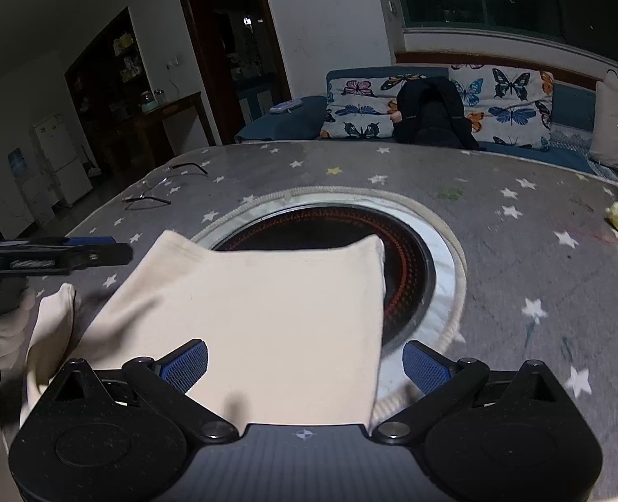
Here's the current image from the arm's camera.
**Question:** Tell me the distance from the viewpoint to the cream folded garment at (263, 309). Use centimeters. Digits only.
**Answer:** 23.3

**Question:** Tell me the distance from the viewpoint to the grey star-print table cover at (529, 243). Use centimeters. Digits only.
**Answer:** 23.1

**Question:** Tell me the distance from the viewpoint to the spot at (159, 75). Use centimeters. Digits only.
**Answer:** 241.9

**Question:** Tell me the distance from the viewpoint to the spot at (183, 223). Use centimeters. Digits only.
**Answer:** 39.4

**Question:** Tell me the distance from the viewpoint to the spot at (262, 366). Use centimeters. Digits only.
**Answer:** 18.9

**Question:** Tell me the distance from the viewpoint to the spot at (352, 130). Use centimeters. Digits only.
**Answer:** 151.4

